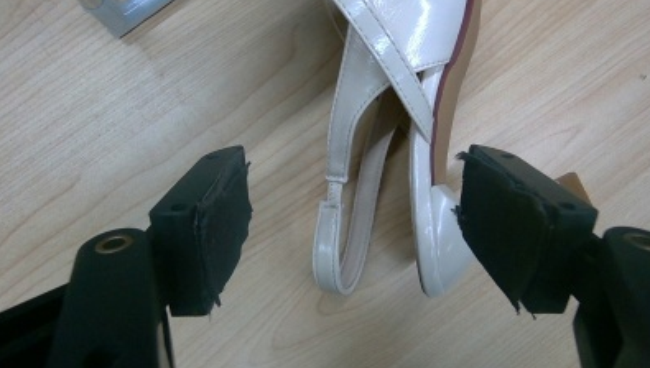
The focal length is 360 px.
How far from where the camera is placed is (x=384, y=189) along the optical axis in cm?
19.1

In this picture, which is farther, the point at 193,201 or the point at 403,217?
the point at 403,217

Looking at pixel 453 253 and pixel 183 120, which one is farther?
pixel 183 120

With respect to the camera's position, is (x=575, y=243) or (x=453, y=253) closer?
(x=575, y=243)

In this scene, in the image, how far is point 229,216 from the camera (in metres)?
0.092

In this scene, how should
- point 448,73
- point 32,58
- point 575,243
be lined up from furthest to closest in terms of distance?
1. point 32,58
2. point 448,73
3. point 575,243

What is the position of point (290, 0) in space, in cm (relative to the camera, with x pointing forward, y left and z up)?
(18.8, 1.8, 9.8)

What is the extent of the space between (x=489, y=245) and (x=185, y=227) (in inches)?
2.94

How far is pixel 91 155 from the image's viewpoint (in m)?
0.186

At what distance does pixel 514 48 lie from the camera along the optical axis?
193 mm

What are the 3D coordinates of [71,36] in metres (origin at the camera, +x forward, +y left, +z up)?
(0.184, 0.130, 0.076)

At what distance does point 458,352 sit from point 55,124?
9.63 inches

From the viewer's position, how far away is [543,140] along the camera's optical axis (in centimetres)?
19.4

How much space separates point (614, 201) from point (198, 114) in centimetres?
23.3

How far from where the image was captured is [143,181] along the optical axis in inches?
7.35

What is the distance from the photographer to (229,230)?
9.2 centimetres

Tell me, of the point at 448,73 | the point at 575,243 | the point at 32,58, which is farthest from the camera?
the point at 32,58

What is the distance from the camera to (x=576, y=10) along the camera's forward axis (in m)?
0.194

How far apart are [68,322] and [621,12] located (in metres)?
0.276

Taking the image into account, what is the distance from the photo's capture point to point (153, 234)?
74mm

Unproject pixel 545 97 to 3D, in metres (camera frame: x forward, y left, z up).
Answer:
(0.194, -0.122, 0.048)

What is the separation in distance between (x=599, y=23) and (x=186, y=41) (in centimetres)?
22.7

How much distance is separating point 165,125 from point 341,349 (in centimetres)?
15.0
